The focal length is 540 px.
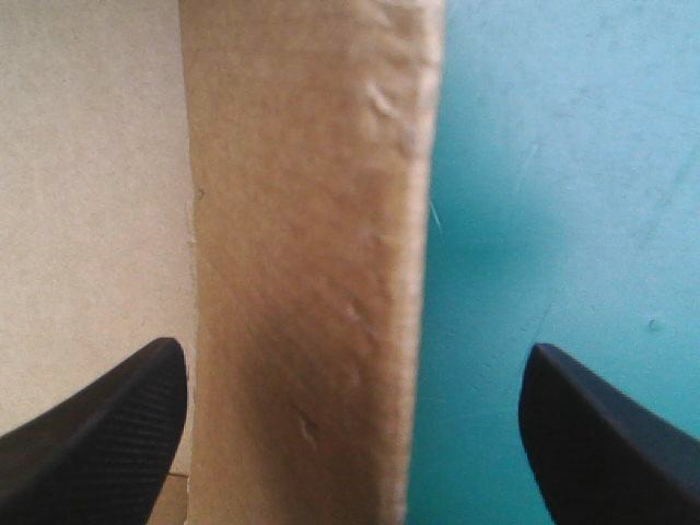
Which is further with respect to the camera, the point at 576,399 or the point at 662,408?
the point at 662,408

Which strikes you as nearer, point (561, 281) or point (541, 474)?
point (541, 474)

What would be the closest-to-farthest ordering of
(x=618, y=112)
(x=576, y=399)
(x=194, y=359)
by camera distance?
1. (x=576, y=399)
2. (x=618, y=112)
3. (x=194, y=359)

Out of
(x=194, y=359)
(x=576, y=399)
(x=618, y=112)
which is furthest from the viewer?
(x=194, y=359)

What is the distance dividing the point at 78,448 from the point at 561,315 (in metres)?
0.141

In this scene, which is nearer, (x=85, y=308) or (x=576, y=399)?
(x=576, y=399)

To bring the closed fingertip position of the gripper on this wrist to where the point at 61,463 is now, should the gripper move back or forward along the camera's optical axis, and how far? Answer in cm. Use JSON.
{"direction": "back", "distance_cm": 4.9}

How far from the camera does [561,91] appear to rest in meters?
0.154

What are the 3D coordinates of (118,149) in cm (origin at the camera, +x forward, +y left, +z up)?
(17.6, 7.4, 2.8)

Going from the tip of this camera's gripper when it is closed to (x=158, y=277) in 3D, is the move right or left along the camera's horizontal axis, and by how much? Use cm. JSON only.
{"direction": "left", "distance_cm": 6.7}

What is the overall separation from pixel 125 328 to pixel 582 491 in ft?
0.510

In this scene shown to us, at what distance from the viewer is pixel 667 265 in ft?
0.534

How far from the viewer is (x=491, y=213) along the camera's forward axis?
16.6cm

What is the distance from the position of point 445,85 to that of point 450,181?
2.8 cm

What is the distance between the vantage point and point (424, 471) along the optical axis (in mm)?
193

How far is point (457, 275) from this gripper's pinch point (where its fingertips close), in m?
0.063

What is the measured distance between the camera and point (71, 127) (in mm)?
177

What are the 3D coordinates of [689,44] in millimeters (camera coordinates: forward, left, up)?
(147, -92, 52)

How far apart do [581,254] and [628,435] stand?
9.1cm

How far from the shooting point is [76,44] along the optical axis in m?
0.170

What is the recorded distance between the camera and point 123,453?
9.2 centimetres

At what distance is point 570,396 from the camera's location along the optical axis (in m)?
0.099

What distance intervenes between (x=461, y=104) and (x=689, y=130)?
6.3 cm

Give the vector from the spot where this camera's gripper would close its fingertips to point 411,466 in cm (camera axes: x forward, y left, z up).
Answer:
(7.1, -2.1, -4.9)

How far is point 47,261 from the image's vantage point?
0.190 meters

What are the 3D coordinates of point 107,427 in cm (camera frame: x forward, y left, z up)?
(8.7, 3.8, -3.0)

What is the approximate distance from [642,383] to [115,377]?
6.15 inches
